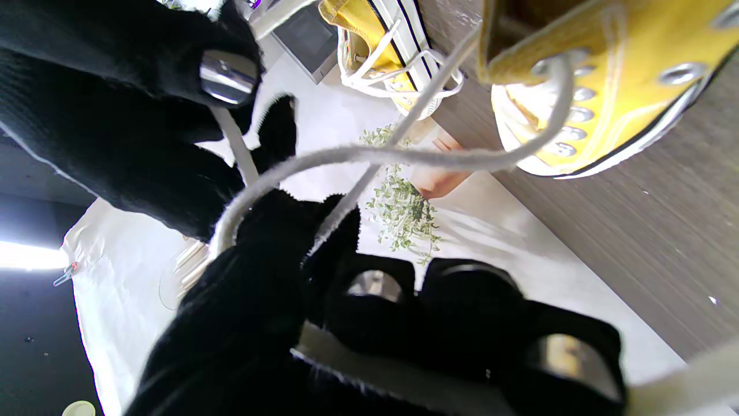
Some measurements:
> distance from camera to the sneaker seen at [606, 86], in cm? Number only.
8.4
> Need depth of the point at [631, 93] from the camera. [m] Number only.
0.085
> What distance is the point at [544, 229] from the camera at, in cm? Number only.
44.0
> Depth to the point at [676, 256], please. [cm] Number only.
21.0
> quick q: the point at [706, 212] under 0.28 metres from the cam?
yes
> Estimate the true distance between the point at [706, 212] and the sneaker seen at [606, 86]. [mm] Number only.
138
